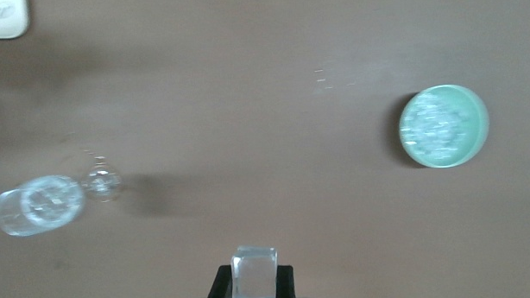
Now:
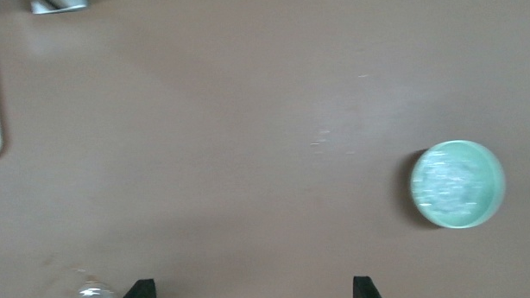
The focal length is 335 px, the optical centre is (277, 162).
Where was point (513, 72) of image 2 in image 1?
[525, 29]
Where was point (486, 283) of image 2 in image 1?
[451, 224]
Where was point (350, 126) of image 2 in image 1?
[355, 58]
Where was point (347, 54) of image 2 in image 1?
out of view
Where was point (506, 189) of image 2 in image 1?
[490, 142]
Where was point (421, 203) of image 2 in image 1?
[407, 141]
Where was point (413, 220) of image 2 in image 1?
[397, 156]
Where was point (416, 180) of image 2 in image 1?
[406, 118]
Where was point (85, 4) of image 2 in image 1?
out of view
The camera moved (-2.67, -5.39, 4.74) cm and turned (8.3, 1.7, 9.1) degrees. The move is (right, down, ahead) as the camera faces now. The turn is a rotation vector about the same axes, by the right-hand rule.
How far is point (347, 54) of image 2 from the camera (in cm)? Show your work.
Same point in image 1: out of view, so can't triangulate
Depth by eye ≈ 55.9 cm
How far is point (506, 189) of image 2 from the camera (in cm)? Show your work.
Same point in image 1: (490, 142)
Lens distortion: small
Corrected for the turn = (490, 142) rotated by (-8.3, -1.7, -9.1) degrees = (473, 158)
Parallax in x = 473 - 506 = -33 px
Pixels from centre = 473 - 277 = 196 px
Depth = (focal length × move right - pixels from centre × move ahead) / parallax = (335 × (-2.67) - 196 × 4.74) / (-33) = (-894.45 - 929.04) / (-33) = -1823.49 / (-33) = 55.3 cm
